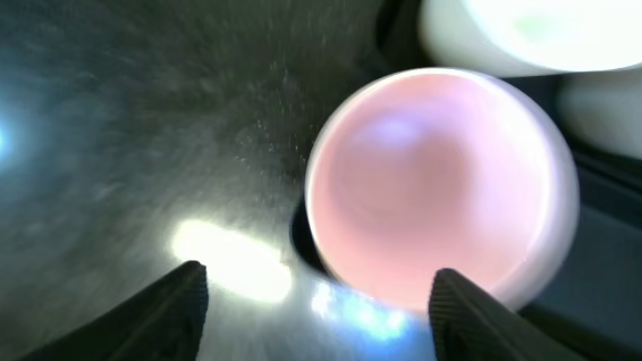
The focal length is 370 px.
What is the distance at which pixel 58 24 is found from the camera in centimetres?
19.3

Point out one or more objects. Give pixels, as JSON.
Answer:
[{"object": "pink cup", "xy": [441, 186]}]

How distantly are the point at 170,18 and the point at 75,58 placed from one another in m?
0.06

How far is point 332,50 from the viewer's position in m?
0.20

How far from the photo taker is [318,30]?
0.643ft

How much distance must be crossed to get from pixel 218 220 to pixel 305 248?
5.1 cm

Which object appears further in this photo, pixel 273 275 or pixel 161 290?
pixel 273 275

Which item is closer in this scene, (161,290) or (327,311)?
(161,290)

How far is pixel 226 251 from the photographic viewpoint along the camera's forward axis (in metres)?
0.20

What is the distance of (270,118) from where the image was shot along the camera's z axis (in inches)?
7.83

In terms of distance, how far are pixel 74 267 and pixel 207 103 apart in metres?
0.12

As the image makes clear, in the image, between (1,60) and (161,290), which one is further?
(1,60)

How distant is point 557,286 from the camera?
208 mm

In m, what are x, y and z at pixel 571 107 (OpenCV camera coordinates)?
(0.123, -0.036, 0.186)

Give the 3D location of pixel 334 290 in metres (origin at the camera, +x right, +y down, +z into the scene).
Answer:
(0.007, 0.061, 0.206)

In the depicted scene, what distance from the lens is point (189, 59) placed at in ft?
0.64

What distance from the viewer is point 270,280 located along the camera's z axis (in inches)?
8.07

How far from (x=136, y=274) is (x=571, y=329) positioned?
243 millimetres
